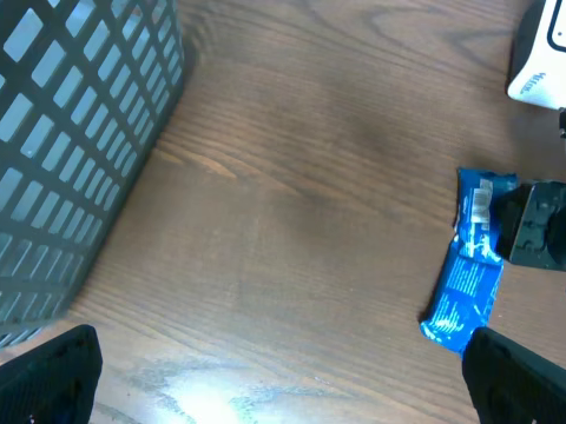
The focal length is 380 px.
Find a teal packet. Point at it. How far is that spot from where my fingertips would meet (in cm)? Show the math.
Where the fingertips would meet: at (276, 348), depth ≈ 9.5 cm
Teal packet: at (472, 269), depth ≈ 37.4 cm
Ahead = object depth - fingertip depth = 37.4 - 9.5 = 27.9 cm
Right of the fingertips ≈ 18.9 cm
Down from the fingertips ≈ 2.1 cm
Distance = sqrt(ahead^2 + right^2 + down^2) = sqrt(27.9^2 + 18.9^2 + 2.1^2) = 33.8 cm
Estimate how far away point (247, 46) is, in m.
0.471
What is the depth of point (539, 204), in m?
0.282
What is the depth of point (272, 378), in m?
0.369
